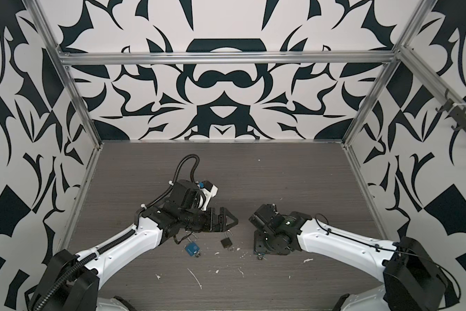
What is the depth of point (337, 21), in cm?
88.1
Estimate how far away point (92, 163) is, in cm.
122.5
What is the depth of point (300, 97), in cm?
112.2
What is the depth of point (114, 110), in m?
1.159
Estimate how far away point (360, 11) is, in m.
0.851
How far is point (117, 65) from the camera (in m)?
0.991
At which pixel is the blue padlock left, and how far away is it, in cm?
(192, 248), 90.3 cm
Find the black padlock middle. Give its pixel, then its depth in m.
(226, 242), 0.926 m
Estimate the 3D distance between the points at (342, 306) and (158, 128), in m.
0.969
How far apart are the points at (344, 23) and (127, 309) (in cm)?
108.1
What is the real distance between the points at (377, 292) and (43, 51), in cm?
117.7
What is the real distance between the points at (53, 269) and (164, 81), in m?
0.802
